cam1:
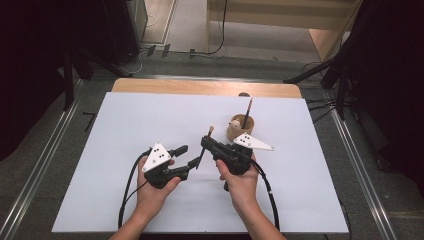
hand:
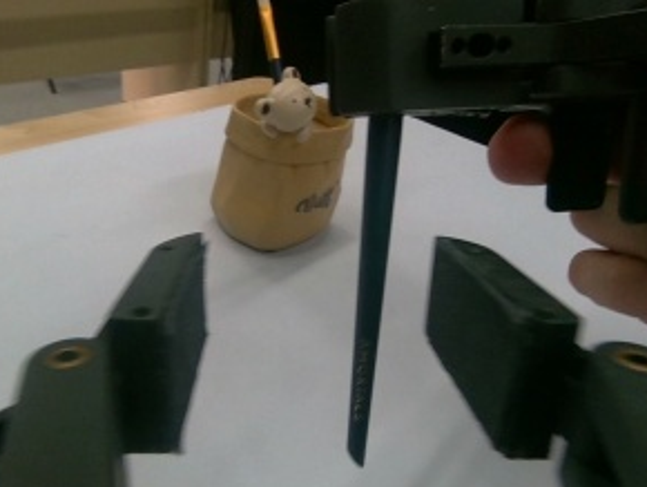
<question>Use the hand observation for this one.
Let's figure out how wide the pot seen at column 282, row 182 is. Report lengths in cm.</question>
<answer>7.4 cm</answer>
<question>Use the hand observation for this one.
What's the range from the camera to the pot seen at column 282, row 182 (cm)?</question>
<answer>27.2 cm</answer>
